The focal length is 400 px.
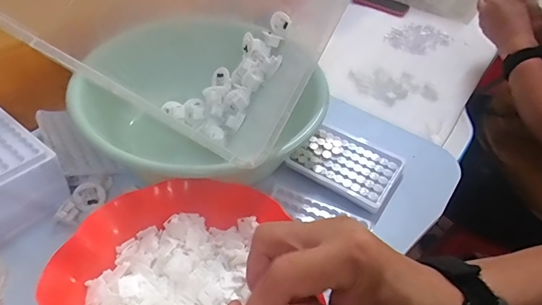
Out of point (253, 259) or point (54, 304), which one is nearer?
point (253, 259)

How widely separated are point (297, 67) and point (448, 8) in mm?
720

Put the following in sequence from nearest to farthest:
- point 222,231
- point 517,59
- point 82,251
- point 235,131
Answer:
point 82,251 < point 222,231 < point 235,131 < point 517,59

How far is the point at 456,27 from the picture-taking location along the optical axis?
1.012 m

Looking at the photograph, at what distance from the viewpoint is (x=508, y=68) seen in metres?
0.738

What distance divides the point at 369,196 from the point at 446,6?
31.08 inches

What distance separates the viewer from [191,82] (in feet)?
2.063

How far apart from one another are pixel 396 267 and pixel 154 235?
263 millimetres

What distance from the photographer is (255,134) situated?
0.519 meters

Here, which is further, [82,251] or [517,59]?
[517,59]

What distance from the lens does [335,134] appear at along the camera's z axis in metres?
0.556

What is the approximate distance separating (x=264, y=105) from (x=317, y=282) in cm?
34.8

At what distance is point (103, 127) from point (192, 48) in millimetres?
192

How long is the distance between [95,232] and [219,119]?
8.02 inches

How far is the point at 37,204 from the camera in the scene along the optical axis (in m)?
0.421

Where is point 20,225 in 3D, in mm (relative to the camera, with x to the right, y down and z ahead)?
(-256, 74, 412)

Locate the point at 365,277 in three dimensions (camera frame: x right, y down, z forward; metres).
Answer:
(0.047, 0.062, 0.200)

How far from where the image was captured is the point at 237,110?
50.5cm

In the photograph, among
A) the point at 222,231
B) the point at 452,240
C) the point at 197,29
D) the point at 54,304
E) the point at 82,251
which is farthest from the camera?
the point at 452,240

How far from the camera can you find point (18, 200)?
0.399 meters

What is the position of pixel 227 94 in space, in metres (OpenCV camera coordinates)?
(-0.055, -0.074, 0.515)

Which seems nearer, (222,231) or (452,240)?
(222,231)

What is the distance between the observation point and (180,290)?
36.7cm
